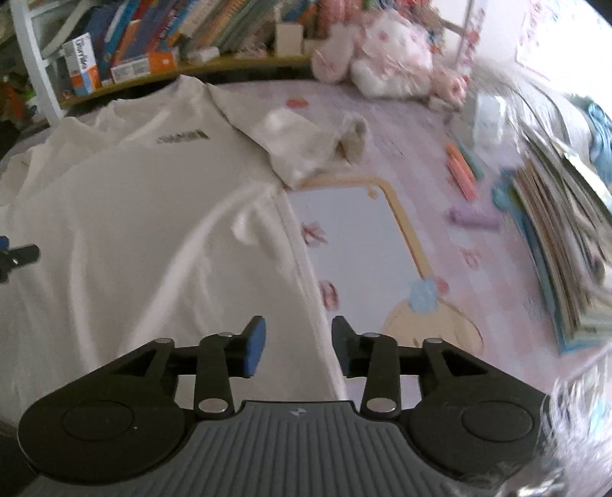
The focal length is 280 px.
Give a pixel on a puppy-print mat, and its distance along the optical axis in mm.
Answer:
(367, 245), 261 mm

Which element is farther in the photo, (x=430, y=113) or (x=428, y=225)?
(x=430, y=113)

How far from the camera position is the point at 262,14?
0.42 metres

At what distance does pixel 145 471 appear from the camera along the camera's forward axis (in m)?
0.03

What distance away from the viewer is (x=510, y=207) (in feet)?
0.98

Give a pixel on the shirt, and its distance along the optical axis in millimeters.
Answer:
[145, 214], 270 millimeters

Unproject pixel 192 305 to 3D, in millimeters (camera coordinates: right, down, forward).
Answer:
(-83, 41, 215)

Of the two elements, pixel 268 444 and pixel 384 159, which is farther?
pixel 384 159

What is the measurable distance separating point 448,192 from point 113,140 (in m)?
0.49

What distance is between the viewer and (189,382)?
179mm

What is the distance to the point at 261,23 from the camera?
0.44m

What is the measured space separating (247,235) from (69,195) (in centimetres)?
27.2

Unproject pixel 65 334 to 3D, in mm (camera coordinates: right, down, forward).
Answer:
(-208, 73, 188)

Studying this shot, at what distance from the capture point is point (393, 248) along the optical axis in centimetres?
26.0

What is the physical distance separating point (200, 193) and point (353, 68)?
1.155 feet

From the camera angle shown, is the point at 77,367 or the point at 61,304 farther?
the point at 61,304

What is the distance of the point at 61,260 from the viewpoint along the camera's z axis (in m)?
0.23

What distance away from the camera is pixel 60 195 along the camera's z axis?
291 mm

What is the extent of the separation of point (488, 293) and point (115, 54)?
0.78 metres
